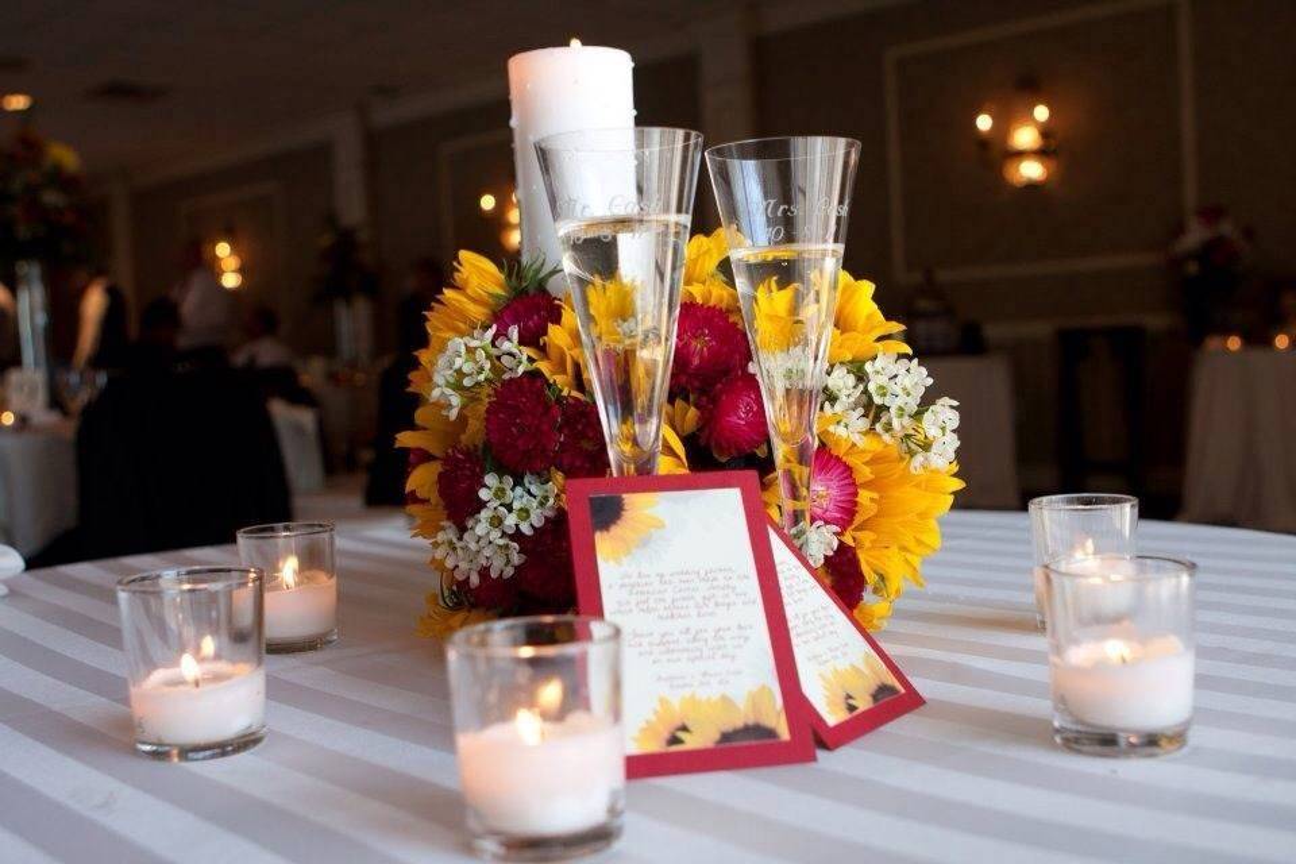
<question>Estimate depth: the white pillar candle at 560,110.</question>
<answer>98.1 centimetres</answer>
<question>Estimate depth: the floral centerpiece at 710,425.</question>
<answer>92.7 centimetres</answer>
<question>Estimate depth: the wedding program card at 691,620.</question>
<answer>81.7 centimetres</answer>
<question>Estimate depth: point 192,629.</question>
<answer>84.9 centimetres</answer>
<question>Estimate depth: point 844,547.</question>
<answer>95.0 centimetres</answer>
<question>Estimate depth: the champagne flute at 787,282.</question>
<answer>85.5 centimetres</answer>
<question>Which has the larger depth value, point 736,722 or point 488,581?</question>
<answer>Point 488,581</answer>
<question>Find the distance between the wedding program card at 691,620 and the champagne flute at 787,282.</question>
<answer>15.3 centimetres</answer>
